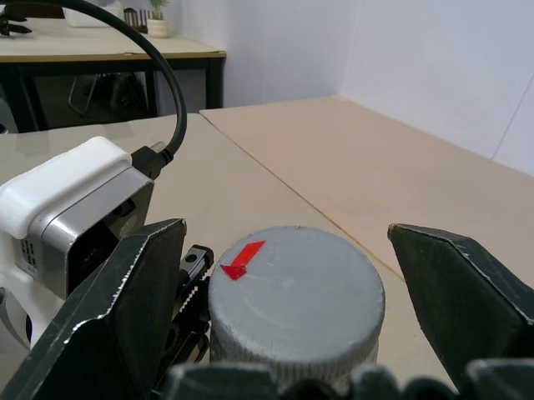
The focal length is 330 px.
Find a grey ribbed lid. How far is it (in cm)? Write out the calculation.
Location: (303, 314)
Endpoints: (209, 303), (384, 303)
Apparent size = 384 − 209 = 175 px
Physical size ≈ 4.2 cm
Depth = focal length × physical size / apparent size = 330 × 4.2 / 175 = 7.9 cm
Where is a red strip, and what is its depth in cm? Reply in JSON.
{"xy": [236, 270], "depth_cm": 7.4}
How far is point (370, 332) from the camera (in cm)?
7.3
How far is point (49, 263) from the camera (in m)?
0.106
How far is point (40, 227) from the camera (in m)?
0.099
